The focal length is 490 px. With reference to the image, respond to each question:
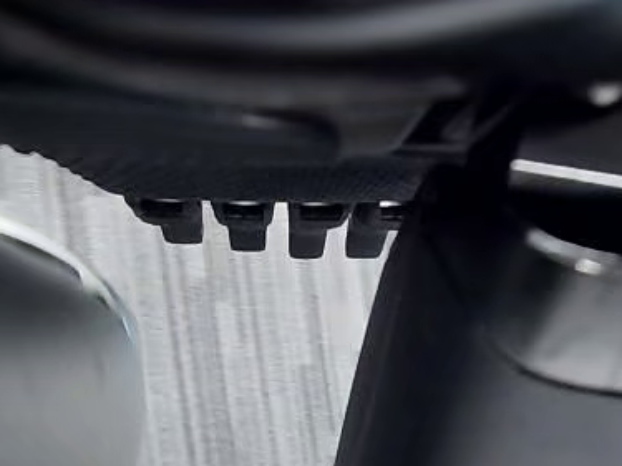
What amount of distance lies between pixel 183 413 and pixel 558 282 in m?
0.61

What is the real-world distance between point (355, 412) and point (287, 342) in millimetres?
631

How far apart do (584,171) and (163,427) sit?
1.990 feet

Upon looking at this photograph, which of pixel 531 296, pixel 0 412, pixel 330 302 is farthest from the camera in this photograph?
pixel 330 302

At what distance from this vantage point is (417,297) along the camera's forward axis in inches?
1.87

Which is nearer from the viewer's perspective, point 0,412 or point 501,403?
point 501,403

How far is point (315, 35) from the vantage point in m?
0.04

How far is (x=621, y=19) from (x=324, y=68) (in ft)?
0.07

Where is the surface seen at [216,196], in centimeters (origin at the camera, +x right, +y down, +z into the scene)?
(-1.6, -0.6, 8.2)

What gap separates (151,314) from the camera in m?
0.58

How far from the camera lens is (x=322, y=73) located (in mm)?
44

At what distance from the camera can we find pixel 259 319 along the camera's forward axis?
66.1 cm

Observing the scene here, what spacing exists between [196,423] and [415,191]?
600 mm

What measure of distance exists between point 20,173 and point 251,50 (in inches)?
23.46

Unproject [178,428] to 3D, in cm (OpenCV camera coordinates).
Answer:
(-16.5, 24.2, 57.3)

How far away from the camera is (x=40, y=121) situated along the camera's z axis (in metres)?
0.05

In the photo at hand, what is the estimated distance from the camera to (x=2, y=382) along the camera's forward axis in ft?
0.28

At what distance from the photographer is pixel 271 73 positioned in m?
0.04

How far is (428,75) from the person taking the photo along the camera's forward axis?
45 millimetres

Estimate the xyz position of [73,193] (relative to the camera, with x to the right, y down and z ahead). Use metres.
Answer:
(-0.274, -0.045, 0.571)

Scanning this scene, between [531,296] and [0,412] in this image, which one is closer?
[531,296]

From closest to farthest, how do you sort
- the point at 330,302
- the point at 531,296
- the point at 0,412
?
the point at 531,296 → the point at 0,412 → the point at 330,302
